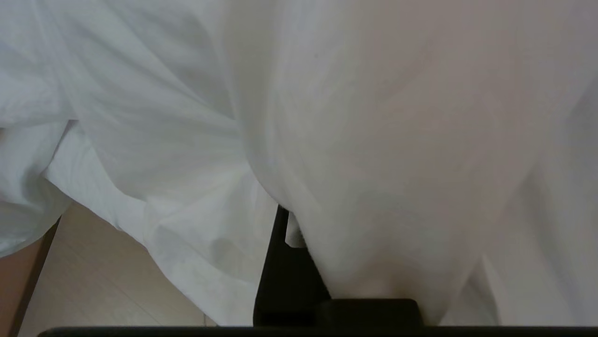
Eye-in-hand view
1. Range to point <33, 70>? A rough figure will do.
approximately 0.4 meters
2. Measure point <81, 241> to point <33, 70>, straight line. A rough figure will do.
approximately 1.4 meters
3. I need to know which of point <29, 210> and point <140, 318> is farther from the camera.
point <140, 318>
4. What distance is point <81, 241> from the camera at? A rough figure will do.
approximately 1.5 meters
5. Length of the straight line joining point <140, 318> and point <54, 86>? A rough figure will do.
approximately 1.2 meters
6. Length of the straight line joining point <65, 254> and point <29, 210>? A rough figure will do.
approximately 1.1 meters
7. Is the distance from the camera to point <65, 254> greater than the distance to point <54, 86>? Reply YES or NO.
YES
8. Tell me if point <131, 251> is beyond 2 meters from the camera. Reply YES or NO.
NO
